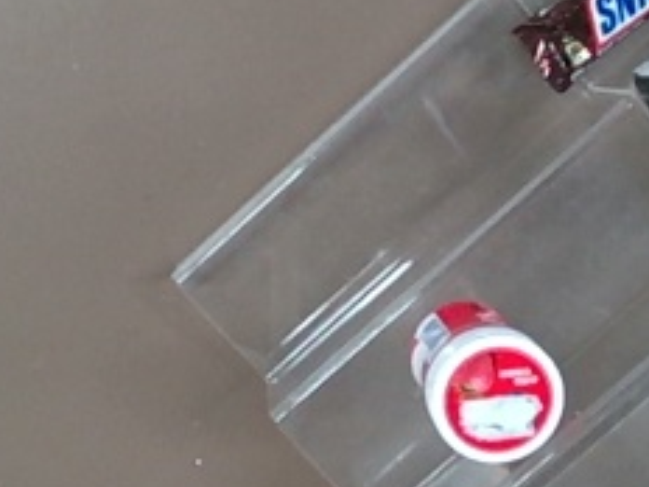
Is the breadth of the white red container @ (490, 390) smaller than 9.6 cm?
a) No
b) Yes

b) Yes

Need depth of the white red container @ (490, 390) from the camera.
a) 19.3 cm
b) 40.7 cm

b) 40.7 cm

